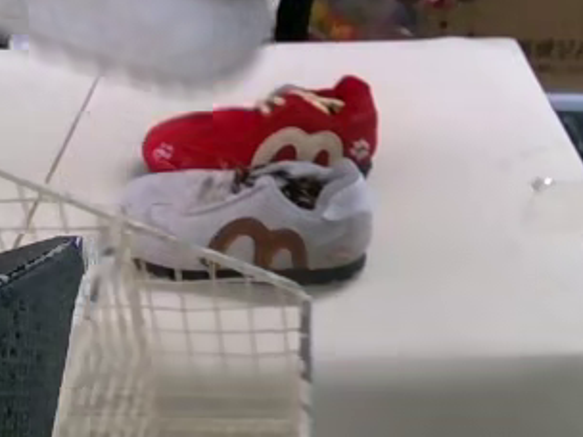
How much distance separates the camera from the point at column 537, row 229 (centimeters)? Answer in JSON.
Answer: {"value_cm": 46.1}
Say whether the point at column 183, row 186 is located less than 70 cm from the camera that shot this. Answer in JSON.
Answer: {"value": true}
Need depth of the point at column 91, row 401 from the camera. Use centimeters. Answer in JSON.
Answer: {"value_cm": 28.6}
